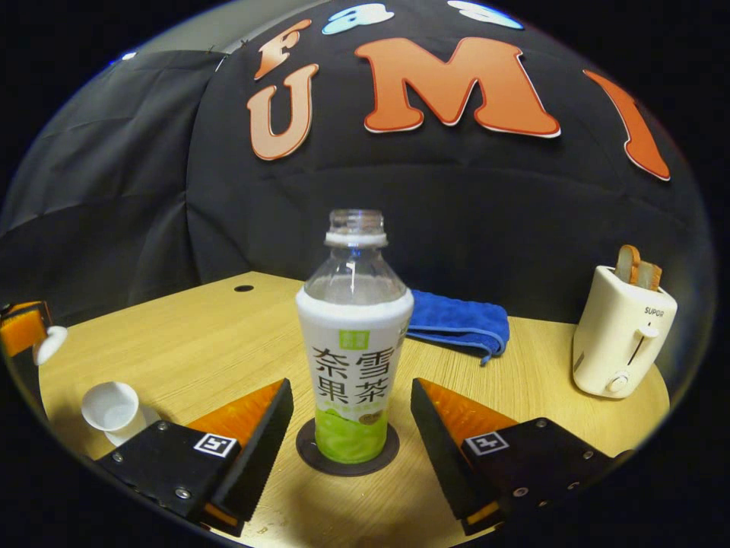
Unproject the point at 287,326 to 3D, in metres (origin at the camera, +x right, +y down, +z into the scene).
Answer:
(-0.127, 0.097, 0.375)

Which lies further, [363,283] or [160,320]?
[160,320]

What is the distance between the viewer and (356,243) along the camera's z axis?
0.093 meters

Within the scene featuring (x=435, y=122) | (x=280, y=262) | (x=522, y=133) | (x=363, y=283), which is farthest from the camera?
(x=280, y=262)

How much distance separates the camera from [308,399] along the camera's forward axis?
218 mm

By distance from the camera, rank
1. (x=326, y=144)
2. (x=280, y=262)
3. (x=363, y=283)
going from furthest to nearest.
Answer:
(x=280, y=262)
(x=326, y=144)
(x=363, y=283)

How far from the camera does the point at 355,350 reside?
89 millimetres

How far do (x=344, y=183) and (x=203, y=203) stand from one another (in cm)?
56.5

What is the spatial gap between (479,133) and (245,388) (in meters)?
0.498

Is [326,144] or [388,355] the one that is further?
[326,144]

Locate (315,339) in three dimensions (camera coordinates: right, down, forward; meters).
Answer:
(-0.019, 0.029, 0.092)

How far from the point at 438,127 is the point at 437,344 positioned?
0.375m

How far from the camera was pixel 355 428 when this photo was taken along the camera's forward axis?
0.110 meters

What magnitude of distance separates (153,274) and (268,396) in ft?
2.642

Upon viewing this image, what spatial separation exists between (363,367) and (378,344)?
14 mm

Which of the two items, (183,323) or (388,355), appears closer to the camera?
(388,355)

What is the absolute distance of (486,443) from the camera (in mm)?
62

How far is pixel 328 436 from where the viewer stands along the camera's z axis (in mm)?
118

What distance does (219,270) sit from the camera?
0.718 meters

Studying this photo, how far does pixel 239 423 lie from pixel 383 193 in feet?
1.335

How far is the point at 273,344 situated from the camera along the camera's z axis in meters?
0.321

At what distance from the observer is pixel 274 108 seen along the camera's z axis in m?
0.450

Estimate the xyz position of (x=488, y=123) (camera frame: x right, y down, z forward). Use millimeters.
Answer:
(189, -253, 261)
